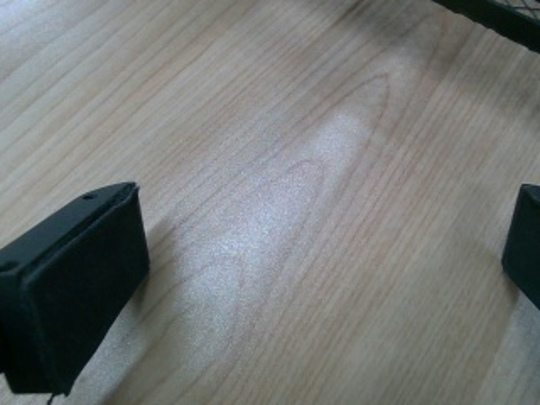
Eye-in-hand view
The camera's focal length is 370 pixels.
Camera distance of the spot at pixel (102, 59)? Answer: Approx. 168 mm.
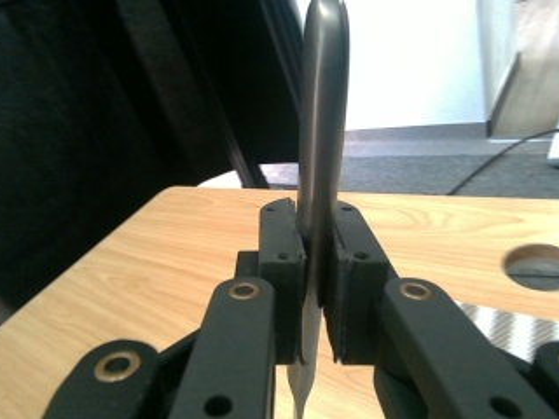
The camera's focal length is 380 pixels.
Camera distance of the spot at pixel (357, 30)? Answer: Approx. 1654 mm.
